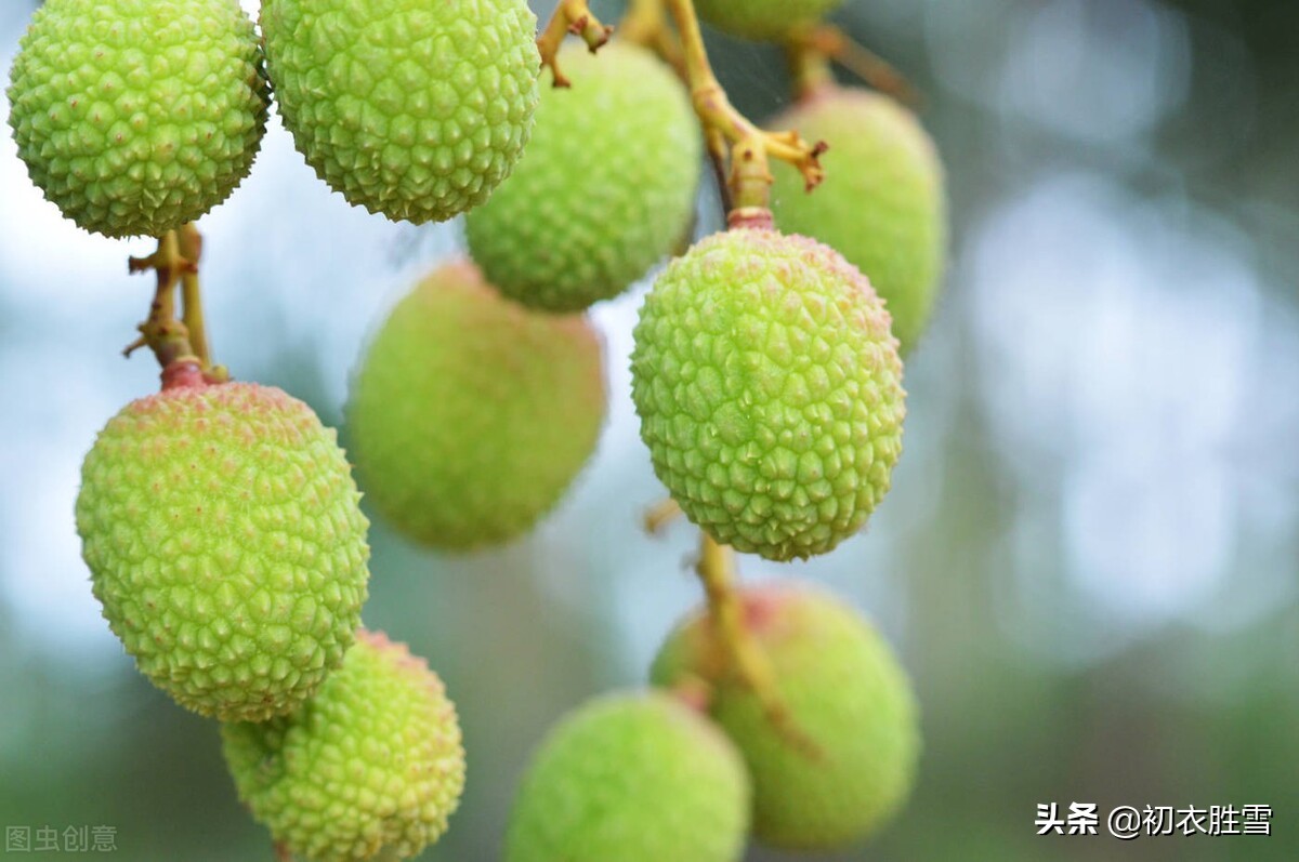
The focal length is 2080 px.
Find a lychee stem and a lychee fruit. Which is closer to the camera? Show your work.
Lychee stem: at (745, 640), depth ≈ 28.4 cm
Lychee fruit: at (225, 544), depth ≈ 18.9 cm
Compare the depths: 18.9 < 28.4
Answer: lychee fruit
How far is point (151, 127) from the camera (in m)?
0.181
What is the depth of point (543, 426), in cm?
26.9
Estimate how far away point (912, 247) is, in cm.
25.4
